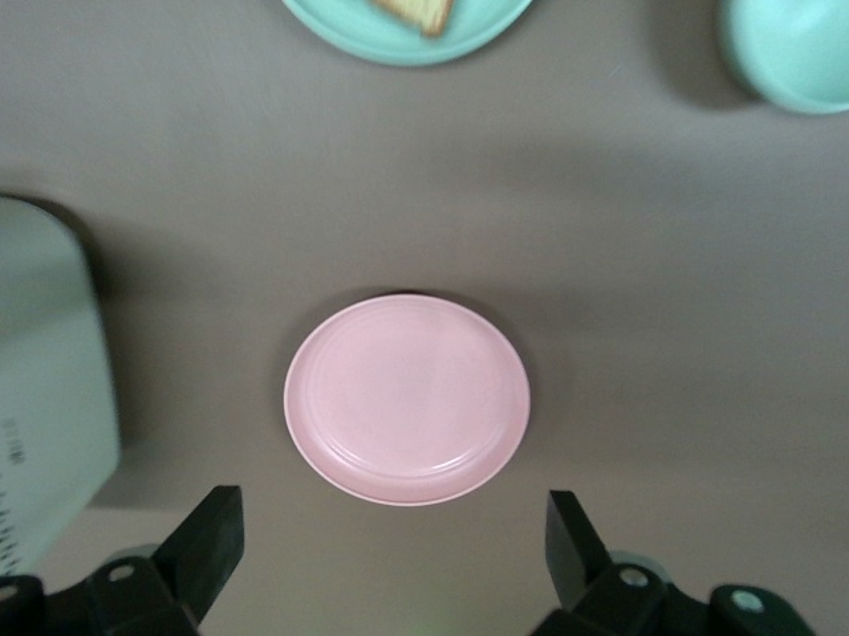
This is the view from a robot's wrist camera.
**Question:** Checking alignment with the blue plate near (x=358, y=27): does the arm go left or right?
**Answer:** left

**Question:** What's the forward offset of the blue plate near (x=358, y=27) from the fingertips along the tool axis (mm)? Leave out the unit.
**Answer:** 181

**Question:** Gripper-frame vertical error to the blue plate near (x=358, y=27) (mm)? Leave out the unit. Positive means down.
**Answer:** -236

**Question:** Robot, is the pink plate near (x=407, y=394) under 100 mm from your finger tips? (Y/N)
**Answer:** N

